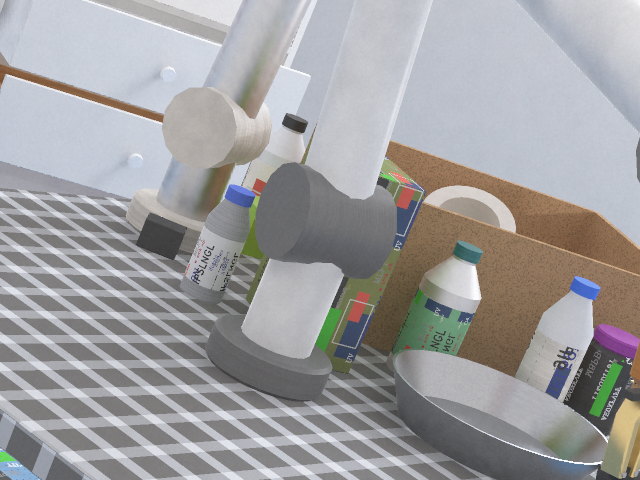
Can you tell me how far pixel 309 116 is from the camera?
5671 mm

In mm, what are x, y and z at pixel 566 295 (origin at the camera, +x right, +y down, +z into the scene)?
(263, 59, 2044)

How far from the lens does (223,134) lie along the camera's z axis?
211.8 centimetres

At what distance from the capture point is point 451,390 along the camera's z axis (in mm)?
2014

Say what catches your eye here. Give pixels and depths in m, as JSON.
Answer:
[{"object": "jar", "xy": [603, 376], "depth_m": 2.084}, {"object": "bottle", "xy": [560, 341], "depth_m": 2.027}]

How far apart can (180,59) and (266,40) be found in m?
1.33

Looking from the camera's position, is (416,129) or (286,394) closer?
(286,394)

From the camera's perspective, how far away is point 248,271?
7.189 feet

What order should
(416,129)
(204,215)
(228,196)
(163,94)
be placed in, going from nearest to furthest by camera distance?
1. (228,196)
2. (204,215)
3. (163,94)
4. (416,129)

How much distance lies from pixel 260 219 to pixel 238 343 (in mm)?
121

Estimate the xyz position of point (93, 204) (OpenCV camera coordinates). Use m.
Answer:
(-0.260, -0.041, 2.199)

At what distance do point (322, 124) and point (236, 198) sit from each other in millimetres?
222

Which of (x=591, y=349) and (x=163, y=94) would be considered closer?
(x=591, y=349)

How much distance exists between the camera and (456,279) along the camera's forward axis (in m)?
2.01

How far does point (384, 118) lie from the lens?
5.875 ft

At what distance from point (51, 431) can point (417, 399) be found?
453 mm

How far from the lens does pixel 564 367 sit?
2.04 meters

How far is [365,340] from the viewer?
2.10 meters
